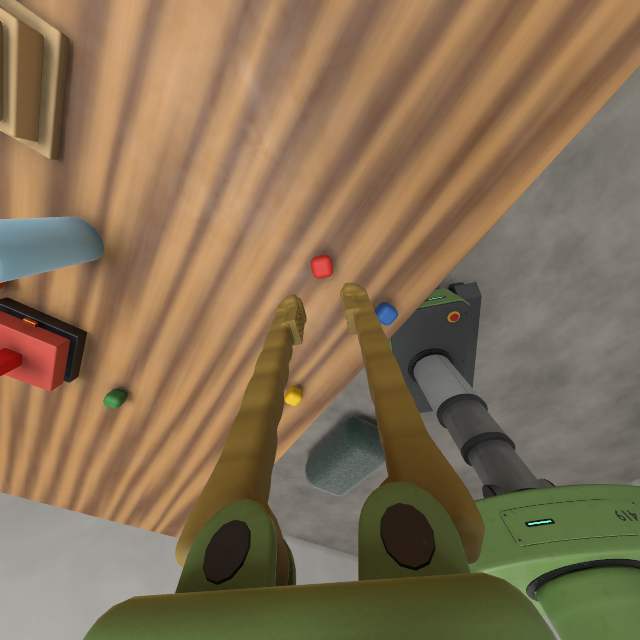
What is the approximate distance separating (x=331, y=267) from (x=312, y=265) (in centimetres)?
2.3

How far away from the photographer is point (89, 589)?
147.1 centimetres

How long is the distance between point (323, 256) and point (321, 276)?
0.93 inches

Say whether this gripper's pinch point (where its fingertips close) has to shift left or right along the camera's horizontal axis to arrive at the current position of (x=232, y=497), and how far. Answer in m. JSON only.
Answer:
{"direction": "left", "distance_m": 0.024}

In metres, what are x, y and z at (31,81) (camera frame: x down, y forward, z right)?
(-0.213, 0.202, -0.257)

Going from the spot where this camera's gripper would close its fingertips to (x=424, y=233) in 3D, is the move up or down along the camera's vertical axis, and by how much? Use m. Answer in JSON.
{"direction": "up", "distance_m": 0.094}

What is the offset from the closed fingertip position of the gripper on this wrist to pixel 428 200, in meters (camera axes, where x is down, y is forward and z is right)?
(-0.125, 0.085, 0.122)

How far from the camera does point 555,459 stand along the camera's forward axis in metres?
1.697

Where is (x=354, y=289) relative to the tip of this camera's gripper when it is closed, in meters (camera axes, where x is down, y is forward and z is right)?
(-0.010, -0.016, 0.022)

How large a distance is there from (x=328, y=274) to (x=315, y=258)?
0.024 meters

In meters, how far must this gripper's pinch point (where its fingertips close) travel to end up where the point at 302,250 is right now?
0.137

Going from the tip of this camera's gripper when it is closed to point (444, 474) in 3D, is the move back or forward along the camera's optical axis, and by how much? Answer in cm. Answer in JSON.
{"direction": "back", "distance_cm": 12.3}

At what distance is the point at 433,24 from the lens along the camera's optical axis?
0.198m

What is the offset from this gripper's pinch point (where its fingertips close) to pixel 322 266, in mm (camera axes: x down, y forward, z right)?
(-52, 94, 1)

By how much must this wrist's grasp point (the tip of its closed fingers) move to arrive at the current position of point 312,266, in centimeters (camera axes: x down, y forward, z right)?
(-5.3, 9.7, -1.1)

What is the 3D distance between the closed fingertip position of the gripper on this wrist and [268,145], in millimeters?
191

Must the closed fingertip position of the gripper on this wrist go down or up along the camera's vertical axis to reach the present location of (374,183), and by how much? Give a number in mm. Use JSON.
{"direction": "up", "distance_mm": 141}

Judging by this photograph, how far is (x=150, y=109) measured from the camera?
0.737 ft

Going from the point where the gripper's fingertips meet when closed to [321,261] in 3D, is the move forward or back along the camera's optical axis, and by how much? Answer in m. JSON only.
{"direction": "forward", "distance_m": 0.093}

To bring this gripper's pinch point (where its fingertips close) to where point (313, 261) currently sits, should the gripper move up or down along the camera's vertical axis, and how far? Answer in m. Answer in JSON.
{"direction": "up", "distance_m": 0.058}
